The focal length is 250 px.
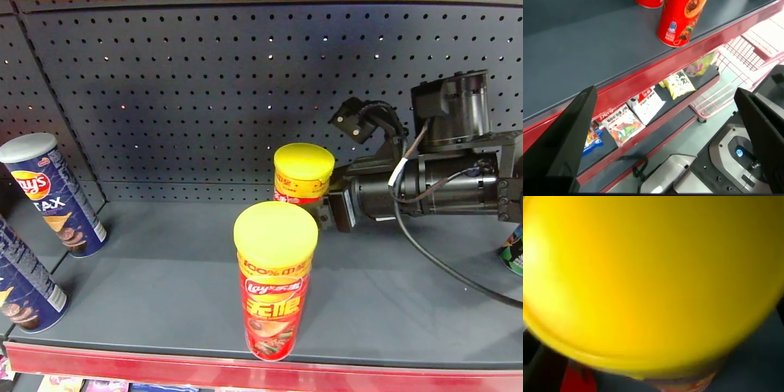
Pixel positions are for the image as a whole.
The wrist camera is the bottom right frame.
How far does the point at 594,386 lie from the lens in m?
0.245

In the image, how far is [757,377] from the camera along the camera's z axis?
235 millimetres

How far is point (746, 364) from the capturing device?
0.790 ft

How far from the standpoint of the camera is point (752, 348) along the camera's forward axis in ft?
0.810

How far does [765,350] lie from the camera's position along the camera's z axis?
0.245 metres

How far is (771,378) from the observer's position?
233mm
